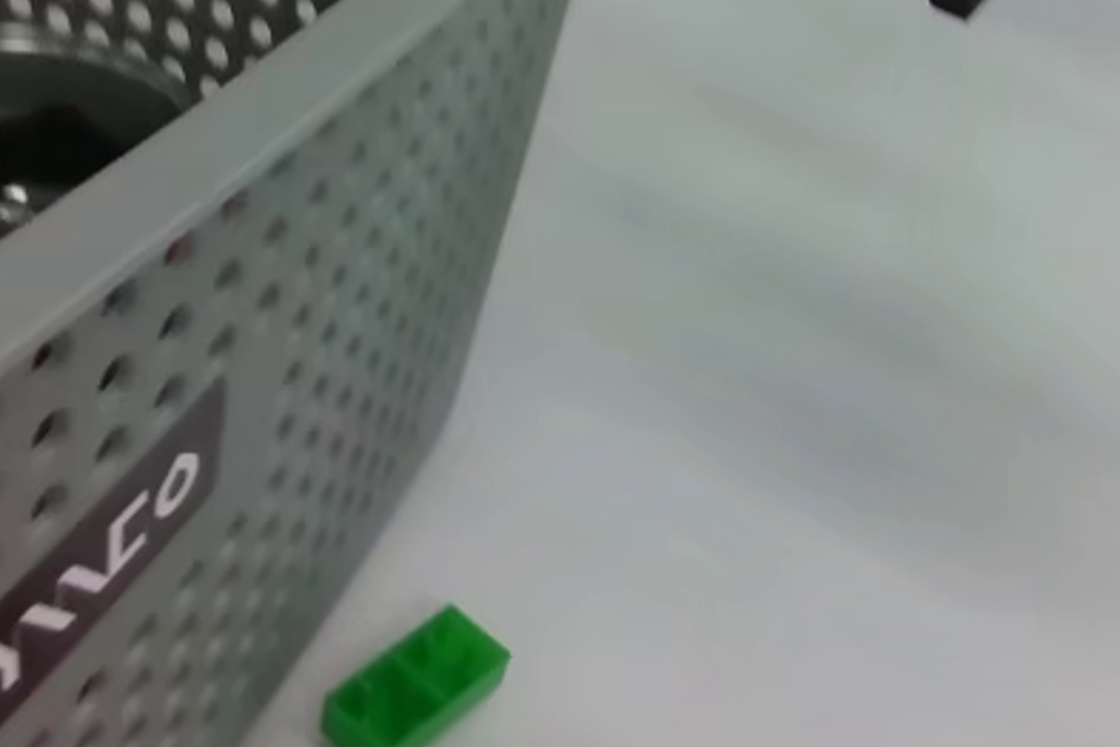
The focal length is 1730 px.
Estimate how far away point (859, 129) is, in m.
0.51
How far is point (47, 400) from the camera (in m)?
0.17
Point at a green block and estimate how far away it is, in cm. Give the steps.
Location: (414, 694)
Edges: (376, 654), (443, 733)
Size in pixels = sqrt((443 - 376)^2 + (733 - 654)^2) = 104 px
Physical size ≈ 1.8 cm
Depth = focal length * physical size / size in pixels = 1730 * 1.8 / 104 = 29.9 cm
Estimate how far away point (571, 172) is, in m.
0.46
